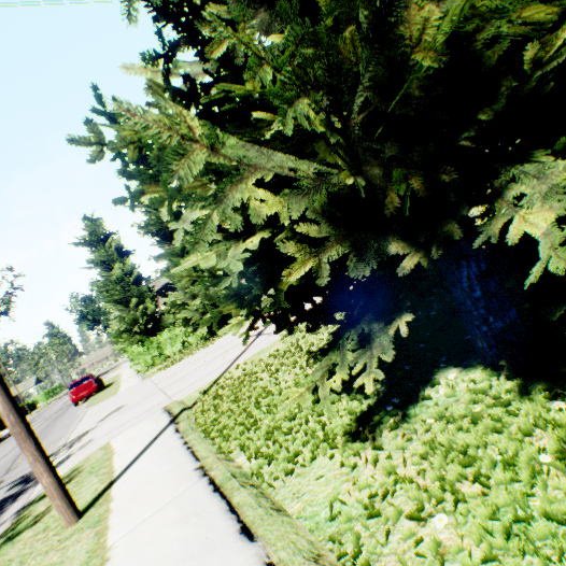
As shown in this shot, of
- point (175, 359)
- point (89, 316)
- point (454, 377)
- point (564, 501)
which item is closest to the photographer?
point (564, 501)

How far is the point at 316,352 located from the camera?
23.5 ft

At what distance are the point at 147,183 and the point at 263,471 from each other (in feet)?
10.3

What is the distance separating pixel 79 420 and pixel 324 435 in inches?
633

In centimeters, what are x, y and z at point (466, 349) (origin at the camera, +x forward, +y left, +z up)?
(395, -214, -78)

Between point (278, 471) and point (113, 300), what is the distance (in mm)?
25930

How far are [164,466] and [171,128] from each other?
4.95 metres

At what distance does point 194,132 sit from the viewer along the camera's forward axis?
164 centimetres

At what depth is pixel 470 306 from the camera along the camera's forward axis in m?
3.30

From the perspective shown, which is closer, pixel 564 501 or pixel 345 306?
pixel 564 501

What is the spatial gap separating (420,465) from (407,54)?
2709 millimetres

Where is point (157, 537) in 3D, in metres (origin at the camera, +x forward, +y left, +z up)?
(3.30, 1.21, -2.47)

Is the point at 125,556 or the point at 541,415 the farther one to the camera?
the point at 125,556

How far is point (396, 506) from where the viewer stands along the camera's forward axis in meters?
2.28

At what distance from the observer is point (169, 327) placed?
24435mm

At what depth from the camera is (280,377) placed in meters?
6.76

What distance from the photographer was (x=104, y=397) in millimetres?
19002

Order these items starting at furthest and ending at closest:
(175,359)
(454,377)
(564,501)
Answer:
(175,359) > (454,377) > (564,501)

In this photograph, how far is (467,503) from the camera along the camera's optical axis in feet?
6.91

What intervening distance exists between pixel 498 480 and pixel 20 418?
17.8 ft

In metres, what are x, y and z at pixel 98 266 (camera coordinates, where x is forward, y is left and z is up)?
(26.25, 13.82, 1.19)

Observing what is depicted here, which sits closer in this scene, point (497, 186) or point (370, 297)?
point (497, 186)

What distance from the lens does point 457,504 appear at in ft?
7.01
